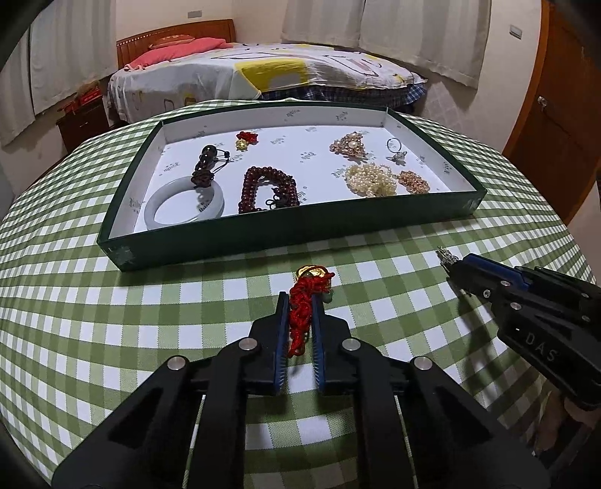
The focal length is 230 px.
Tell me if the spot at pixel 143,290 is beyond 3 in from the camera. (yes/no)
Yes.
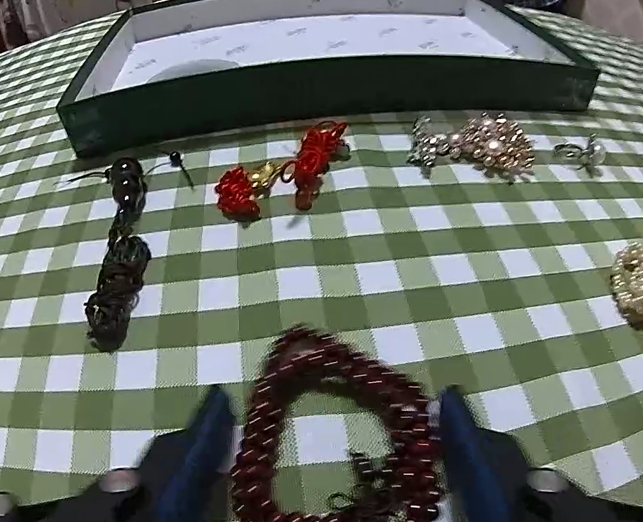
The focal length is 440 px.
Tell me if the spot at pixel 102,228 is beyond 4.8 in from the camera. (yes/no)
Yes.
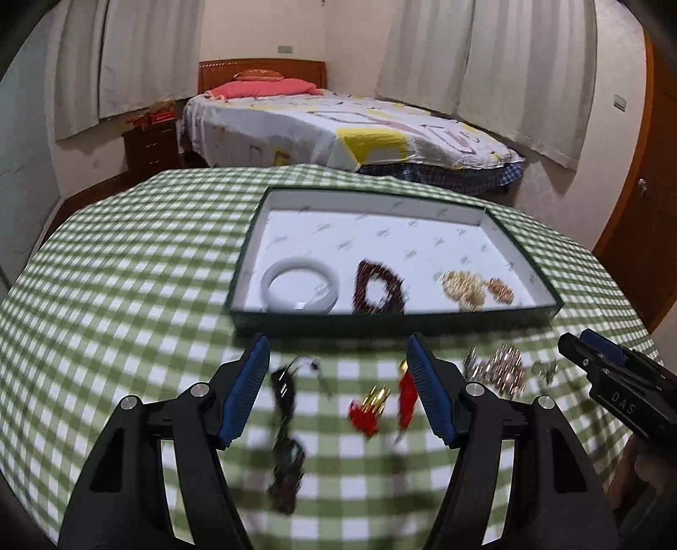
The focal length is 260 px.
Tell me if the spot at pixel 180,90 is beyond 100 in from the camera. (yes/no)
No.
